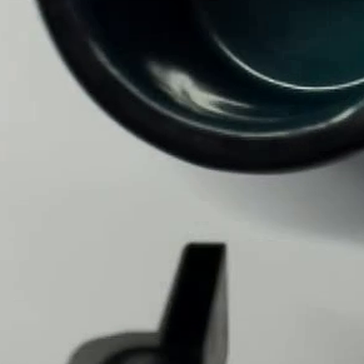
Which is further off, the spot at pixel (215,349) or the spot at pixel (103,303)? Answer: The spot at pixel (103,303)
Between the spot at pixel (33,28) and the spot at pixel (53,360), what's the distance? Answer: 0.113 metres
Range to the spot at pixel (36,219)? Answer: 0.316 metres
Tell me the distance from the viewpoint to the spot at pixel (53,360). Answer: 0.322 metres
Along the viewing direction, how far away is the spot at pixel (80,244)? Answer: 0.313 metres
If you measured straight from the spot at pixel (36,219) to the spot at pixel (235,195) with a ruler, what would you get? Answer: 0.069 metres
